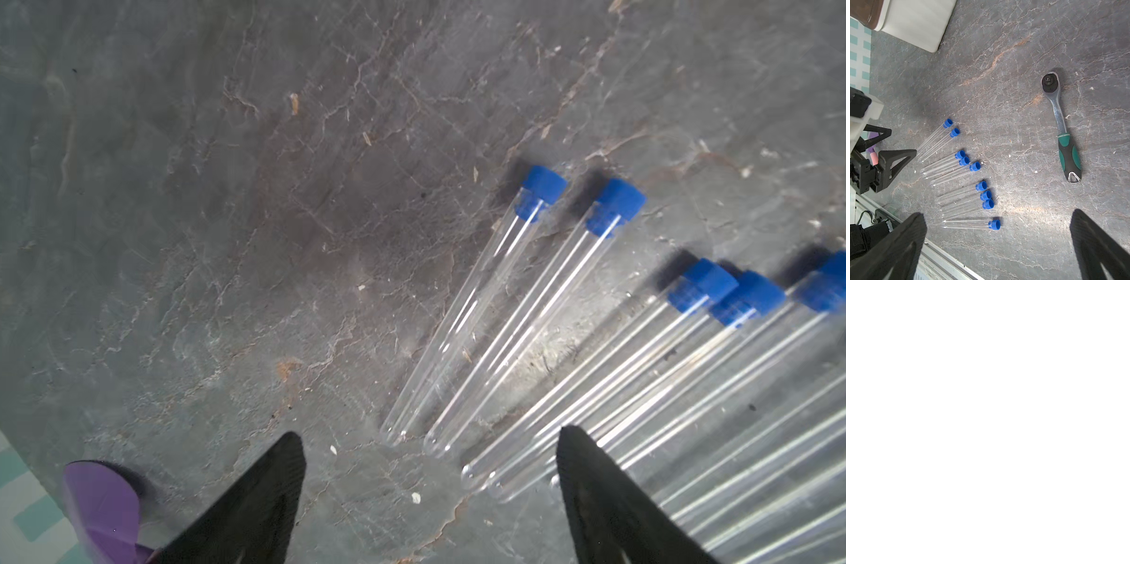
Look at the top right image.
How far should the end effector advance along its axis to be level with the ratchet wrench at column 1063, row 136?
~13.8 centimetres

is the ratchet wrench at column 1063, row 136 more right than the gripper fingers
yes

